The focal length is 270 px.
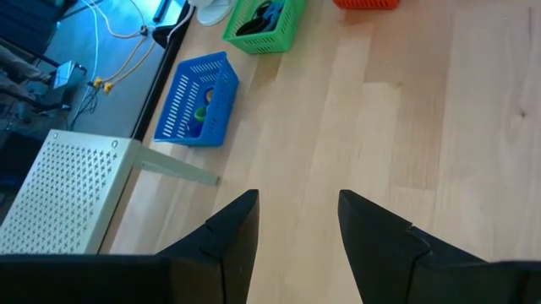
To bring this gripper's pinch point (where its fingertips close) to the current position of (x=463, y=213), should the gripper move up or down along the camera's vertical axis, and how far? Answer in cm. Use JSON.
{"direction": "down", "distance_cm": 3.6}

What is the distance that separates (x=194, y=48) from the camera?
23.03 inches

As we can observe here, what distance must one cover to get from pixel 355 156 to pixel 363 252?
0.257 m

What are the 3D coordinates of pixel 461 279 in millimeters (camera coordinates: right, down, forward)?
(32, 21, 46)

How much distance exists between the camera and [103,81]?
2.776 meters

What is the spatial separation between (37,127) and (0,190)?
3.738 feet

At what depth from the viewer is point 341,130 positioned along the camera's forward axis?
0.348m

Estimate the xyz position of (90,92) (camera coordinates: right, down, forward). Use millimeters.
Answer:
(-1922, -654, 2846)

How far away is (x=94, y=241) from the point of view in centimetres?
27.7

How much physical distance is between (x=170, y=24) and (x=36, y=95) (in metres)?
3.573

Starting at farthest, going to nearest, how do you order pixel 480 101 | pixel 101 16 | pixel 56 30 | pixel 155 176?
pixel 56 30 → pixel 101 16 → pixel 155 176 → pixel 480 101

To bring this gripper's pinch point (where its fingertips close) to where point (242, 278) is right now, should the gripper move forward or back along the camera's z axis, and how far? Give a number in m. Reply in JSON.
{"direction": "back", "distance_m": 0.034}

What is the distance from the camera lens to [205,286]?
0.157 feet

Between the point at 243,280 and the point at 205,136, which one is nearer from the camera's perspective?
the point at 243,280

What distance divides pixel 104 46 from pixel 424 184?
3673 mm

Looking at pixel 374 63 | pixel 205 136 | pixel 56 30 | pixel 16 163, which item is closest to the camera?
pixel 374 63

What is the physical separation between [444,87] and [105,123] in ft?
9.001

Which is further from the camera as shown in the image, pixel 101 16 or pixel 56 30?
pixel 56 30

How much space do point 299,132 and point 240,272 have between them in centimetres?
31.5

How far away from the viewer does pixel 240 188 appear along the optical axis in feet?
1.300

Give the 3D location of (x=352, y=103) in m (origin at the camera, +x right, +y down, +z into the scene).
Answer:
(0.103, -0.066, 0.354)

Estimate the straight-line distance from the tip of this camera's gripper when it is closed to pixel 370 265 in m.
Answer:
0.038

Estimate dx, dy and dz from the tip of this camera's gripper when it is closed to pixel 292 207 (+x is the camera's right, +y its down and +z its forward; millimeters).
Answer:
(14, 47, 236)

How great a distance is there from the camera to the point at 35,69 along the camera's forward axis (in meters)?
3.105

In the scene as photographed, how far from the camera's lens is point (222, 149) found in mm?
441

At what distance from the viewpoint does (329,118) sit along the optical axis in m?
0.363

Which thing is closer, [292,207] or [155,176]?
[292,207]
